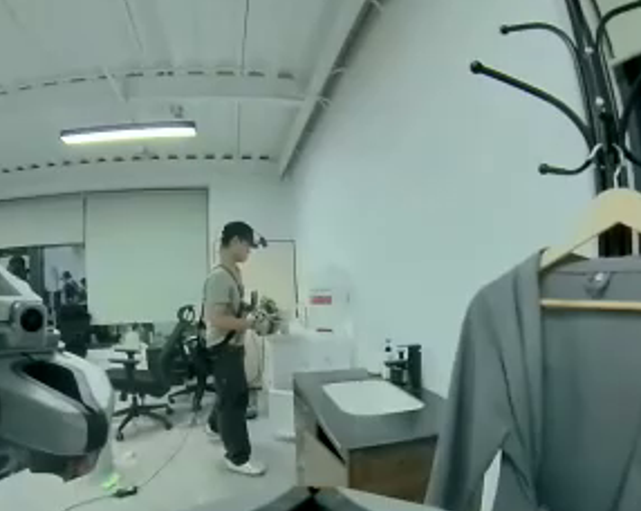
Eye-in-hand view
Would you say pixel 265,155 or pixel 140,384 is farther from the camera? pixel 265,155
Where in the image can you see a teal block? I can't spot any teal block.
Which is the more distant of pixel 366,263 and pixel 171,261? pixel 171,261
